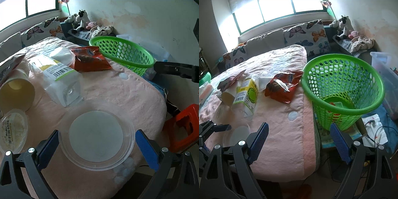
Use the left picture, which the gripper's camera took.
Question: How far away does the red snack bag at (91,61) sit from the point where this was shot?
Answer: 8.0 in

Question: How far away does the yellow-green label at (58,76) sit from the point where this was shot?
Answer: 4.4 in

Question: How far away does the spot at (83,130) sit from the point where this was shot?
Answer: 4.9 in

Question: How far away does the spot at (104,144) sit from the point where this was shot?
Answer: 4.5 in

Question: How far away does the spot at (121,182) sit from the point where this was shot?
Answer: 3.3 in

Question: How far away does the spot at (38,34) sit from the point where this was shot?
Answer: 28.7 in

